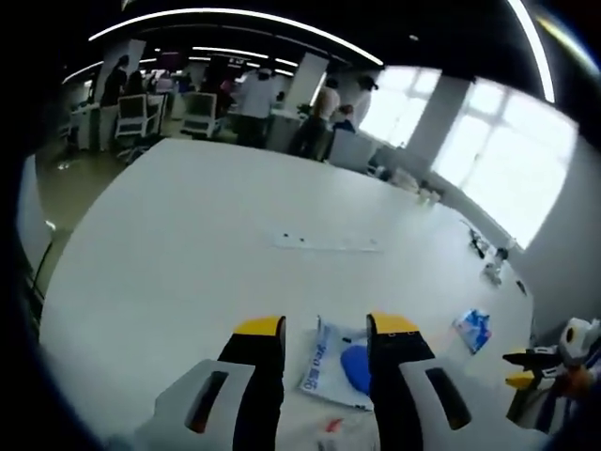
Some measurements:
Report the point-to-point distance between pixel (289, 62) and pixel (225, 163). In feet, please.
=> 17.8 ft
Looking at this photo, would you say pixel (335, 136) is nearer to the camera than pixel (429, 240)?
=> No
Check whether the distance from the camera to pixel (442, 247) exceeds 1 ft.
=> Yes
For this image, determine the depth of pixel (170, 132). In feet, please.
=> 7.5 ft
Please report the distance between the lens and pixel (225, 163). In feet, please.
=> 1.9 ft
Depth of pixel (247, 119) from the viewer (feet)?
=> 7.0 ft
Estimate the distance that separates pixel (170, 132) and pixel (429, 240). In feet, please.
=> 12.2 ft
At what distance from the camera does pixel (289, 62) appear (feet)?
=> 12.6 ft
